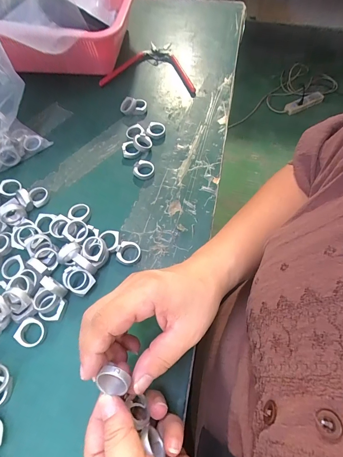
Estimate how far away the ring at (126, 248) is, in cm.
30.9
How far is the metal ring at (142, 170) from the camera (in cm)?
36.2
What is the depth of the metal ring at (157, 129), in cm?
39.9
